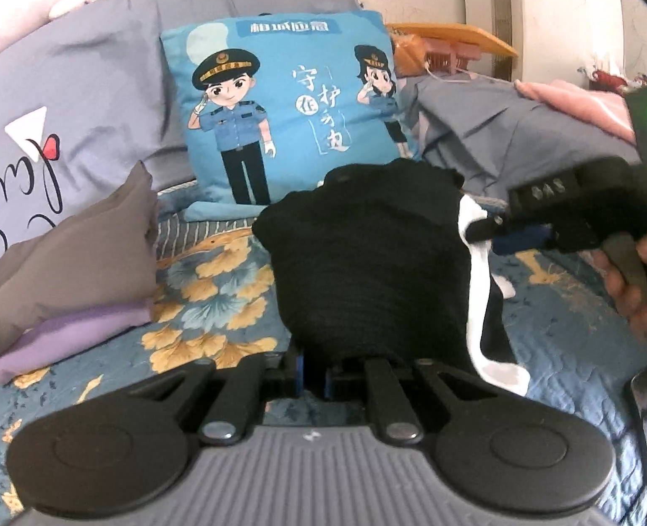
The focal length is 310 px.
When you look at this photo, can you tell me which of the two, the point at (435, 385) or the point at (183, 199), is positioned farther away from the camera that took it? Out of the point at (435, 385) and the point at (183, 199), the one further from the camera is the point at (183, 199).
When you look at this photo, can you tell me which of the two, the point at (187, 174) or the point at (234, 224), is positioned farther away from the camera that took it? Out of the point at (187, 174) and the point at (234, 224), the one further from the camera is the point at (187, 174).
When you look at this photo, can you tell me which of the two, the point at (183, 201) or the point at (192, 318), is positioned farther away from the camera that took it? Out of the point at (183, 201) and the point at (192, 318), the one further from the camera is the point at (183, 201).
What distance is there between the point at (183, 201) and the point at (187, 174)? Taking depth into account, the point at (183, 201) and the point at (187, 174) are 51 millimetres apart.
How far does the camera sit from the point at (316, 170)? Looking through the camera, the point at (316, 170) is about 419 millimetres away.
